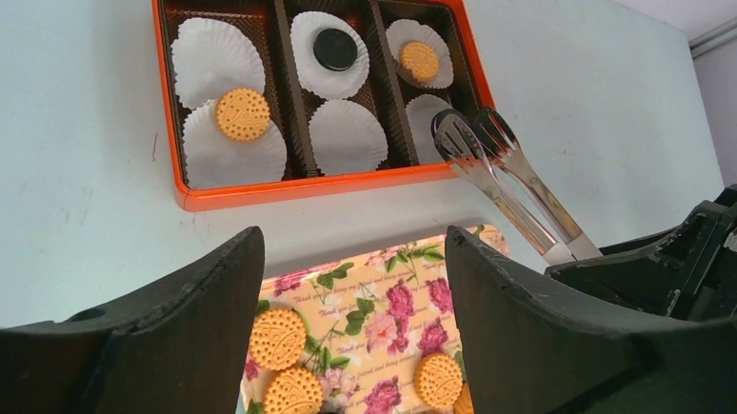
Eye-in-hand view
Q1. Would you agree or disagree with calling it a mistake to say the golden cookie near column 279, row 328 is right of the gripper from the camera's view?
A1. agree

Q2. If this photo were mirrored horizontally, on which side of the gripper would the golden cookie appear, left or right?
A2. right

